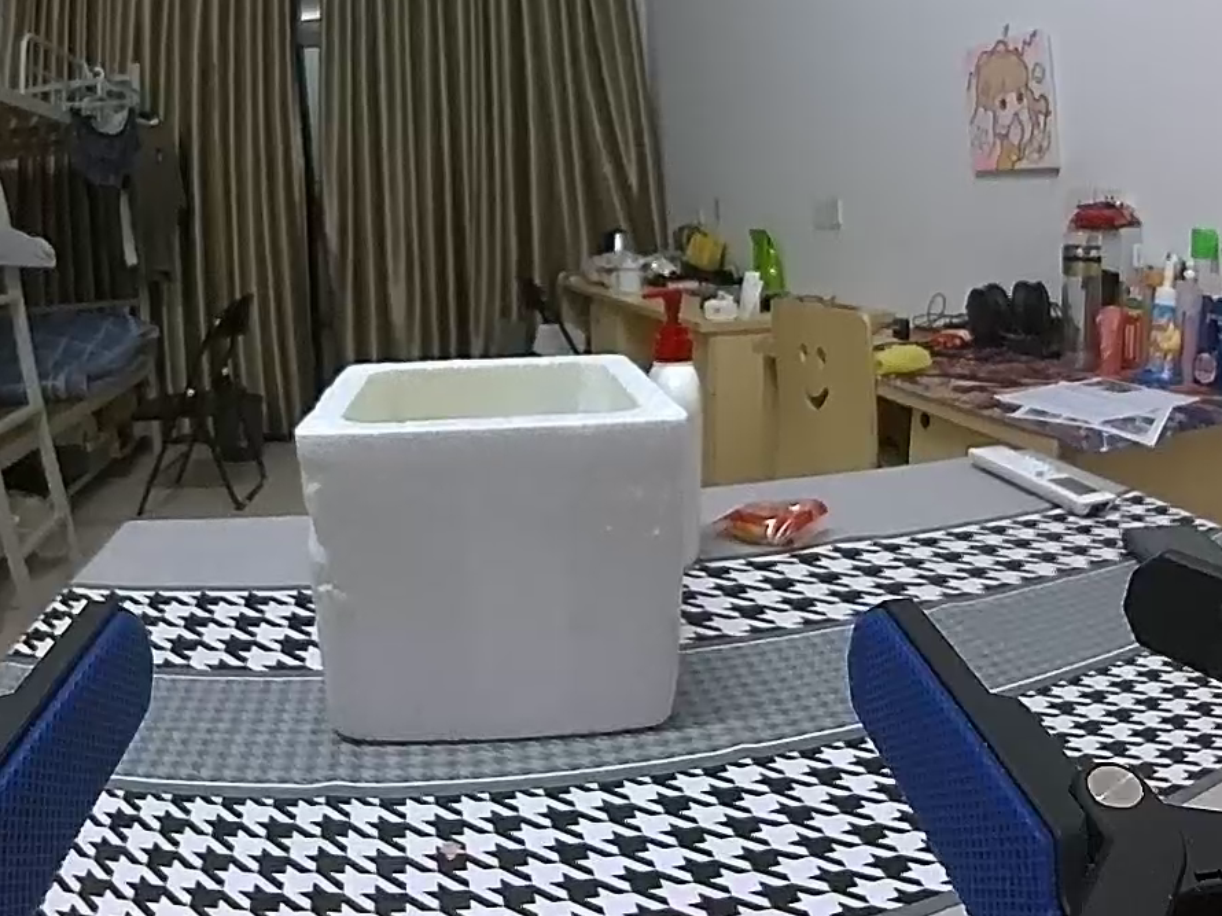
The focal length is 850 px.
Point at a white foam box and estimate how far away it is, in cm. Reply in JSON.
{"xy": [503, 515], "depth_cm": 36.3}
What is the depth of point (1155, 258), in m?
1.19
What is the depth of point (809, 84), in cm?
249.4
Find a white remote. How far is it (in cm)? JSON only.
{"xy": [1029, 471], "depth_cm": 67.7}
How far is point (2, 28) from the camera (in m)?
3.57
